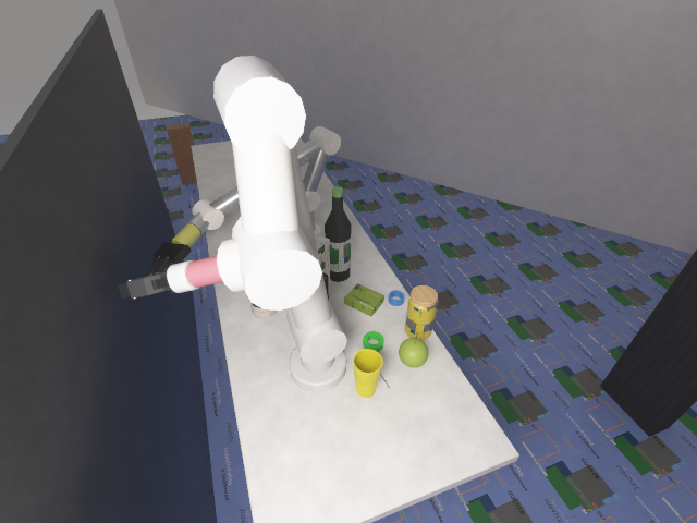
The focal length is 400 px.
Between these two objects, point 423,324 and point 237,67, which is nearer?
point 237,67

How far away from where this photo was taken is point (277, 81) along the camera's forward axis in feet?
1.650

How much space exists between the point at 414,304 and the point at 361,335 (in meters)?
0.179

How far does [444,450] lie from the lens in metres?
0.843

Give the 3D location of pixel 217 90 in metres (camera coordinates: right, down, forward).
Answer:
(-0.182, -0.236, 0.559)

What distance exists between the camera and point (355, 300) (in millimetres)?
1145

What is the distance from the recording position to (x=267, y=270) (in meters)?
0.525

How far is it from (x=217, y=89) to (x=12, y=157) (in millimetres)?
313

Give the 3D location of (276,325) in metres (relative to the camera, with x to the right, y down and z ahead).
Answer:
(-0.199, 0.175, 1.104)

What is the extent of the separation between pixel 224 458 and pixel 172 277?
1.396m

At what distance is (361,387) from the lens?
908 mm

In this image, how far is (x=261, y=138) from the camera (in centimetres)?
53.4

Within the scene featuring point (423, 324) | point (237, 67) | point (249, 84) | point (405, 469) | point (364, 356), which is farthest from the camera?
point (423, 324)

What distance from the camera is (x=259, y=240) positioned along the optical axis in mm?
538

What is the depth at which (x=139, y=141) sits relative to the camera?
5.806 ft

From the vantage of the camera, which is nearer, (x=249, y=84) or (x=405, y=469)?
(x=249, y=84)

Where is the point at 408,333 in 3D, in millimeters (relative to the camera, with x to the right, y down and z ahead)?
(160, 191, 1065)

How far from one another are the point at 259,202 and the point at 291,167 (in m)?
0.070

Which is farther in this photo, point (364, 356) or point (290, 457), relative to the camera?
point (364, 356)

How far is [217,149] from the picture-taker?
1.969 meters

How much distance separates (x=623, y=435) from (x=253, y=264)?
203.3 centimetres

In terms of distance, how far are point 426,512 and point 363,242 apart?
108.3 centimetres

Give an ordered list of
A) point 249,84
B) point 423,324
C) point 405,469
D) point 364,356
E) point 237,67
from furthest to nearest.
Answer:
point 423,324, point 364,356, point 405,469, point 237,67, point 249,84
